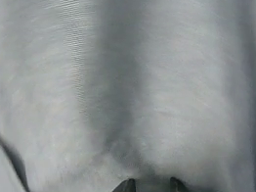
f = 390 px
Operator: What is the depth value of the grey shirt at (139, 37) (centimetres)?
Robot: 13.6 cm
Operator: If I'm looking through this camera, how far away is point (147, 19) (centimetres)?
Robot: 13.1 cm
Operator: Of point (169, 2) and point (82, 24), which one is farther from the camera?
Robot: point (82, 24)
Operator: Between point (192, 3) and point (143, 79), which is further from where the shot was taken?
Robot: point (143, 79)
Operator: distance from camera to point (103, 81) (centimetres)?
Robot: 15.3 cm
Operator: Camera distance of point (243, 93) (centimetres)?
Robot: 11.6 cm
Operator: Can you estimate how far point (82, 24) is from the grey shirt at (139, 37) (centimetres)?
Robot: 2.6 cm
